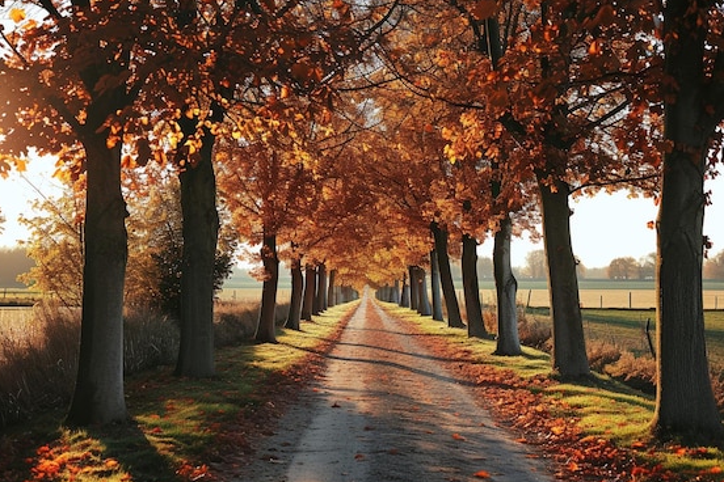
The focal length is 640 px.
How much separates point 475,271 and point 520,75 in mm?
16819

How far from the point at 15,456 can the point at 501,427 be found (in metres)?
7.16

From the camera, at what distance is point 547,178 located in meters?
12.9

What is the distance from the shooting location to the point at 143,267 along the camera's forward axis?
25.5 m

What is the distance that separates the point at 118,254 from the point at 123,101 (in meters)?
2.34

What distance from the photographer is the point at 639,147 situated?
1025 centimetres

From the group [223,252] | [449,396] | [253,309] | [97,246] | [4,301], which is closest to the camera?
[97,246]

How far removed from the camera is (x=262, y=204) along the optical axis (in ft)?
78.0

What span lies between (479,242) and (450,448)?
730 inches

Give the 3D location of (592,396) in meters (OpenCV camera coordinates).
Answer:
(4.51, 3.05, 12.54)

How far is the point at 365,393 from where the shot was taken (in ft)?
45.5

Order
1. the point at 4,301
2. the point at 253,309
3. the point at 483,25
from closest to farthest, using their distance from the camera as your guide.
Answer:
the point at 483,25
the point at 253,309
the point at 4,301

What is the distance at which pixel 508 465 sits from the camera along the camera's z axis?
26.7 ft

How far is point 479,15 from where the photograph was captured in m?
5.80

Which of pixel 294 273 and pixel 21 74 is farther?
pixel 294 273

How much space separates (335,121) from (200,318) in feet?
39.1

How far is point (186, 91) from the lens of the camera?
820 cm

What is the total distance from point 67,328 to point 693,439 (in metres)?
12.2

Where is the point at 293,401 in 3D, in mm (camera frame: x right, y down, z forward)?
(-1373, 3206, 12831)

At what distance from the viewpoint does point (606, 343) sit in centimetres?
2291

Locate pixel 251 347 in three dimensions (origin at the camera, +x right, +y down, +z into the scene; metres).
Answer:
(-3.87, 3.74, 22.51)

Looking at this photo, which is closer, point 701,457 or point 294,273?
point 701,457

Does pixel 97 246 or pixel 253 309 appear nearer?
pixel 97 246
